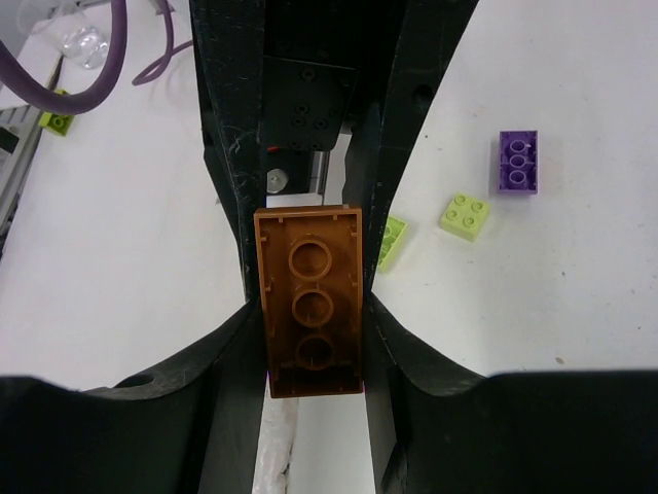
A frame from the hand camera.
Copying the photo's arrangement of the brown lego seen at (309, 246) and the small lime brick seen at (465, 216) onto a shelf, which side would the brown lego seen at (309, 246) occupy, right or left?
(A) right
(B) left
B
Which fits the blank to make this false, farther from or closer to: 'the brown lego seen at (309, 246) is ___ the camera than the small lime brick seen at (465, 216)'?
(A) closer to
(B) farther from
B
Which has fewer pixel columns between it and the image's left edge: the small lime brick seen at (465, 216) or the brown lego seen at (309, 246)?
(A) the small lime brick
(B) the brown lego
B
